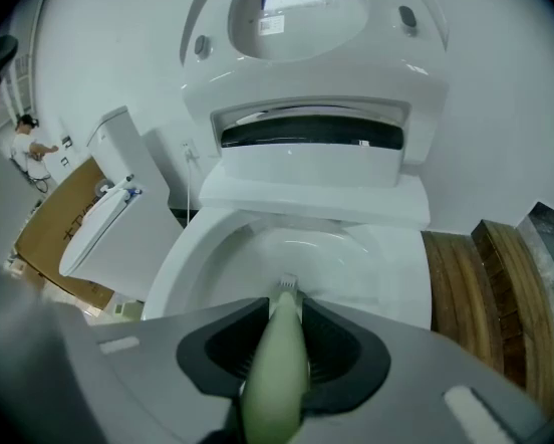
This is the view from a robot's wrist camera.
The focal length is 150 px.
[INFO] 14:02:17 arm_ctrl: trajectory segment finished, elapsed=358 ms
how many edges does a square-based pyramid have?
A square-based pyramid has 8 edges.

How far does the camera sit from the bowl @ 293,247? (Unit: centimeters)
The bowl @ 293,247 appears at a camera distance of 33.9 cm.

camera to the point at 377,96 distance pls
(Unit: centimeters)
Seen from the camera, the point at 377,96 lies at a depth of 12.9 cm.

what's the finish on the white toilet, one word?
Glossy

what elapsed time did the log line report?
The log reports an elapsed time of 358 ms.

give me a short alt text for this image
A wrist camera view of a gripper holding a pale green brush over a white toilet, with a person working in the background.

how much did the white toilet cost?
Can't tell from a photo.

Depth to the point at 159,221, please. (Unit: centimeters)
The distance from the camera to the point at 159,221 is 56.6 cm.

